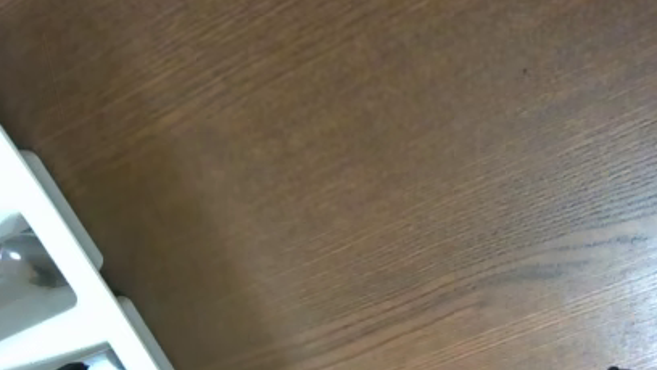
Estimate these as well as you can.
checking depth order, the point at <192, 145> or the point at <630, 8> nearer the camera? The point at <630, 8>.
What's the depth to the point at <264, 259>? 32.5 cm.
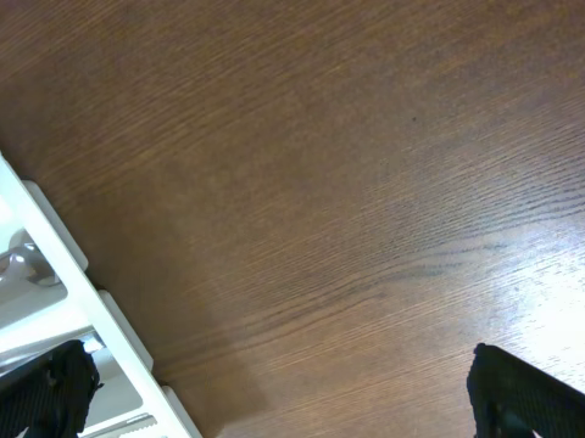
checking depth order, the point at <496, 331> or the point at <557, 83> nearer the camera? The point at <557, 83>.
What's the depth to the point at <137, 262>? 33.1 cm.
